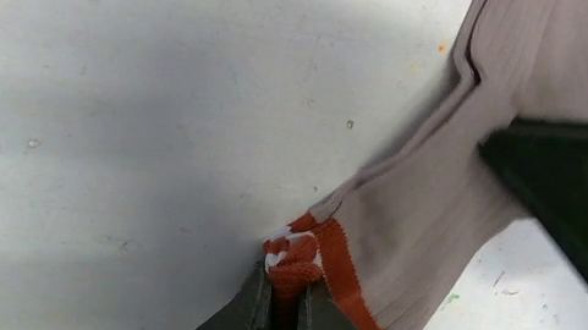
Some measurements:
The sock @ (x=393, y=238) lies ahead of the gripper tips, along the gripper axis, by 2.2 centimeters.
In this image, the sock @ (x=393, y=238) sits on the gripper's right.
